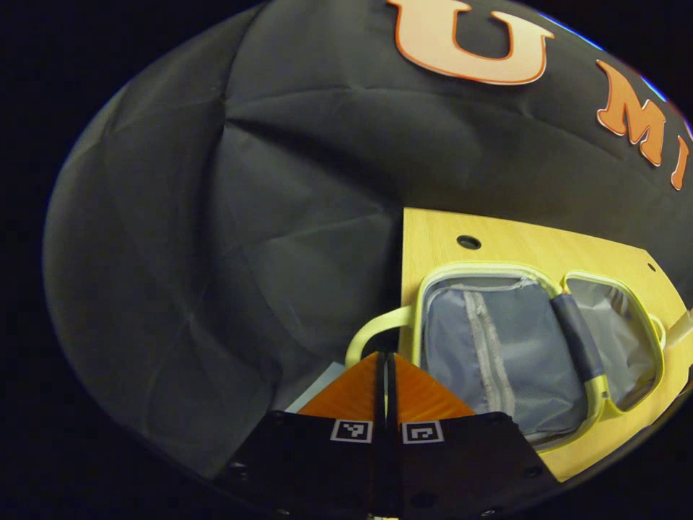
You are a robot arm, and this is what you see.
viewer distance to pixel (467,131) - 13 inches
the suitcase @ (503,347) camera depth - 6 inches
